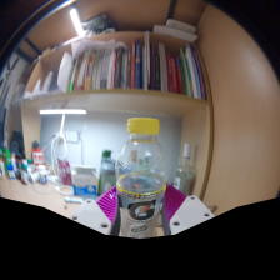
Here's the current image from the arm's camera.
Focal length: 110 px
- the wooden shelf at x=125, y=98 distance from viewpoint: 371 mm.
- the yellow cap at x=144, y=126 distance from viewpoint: 95 mm.
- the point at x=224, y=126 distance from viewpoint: 276 mm.
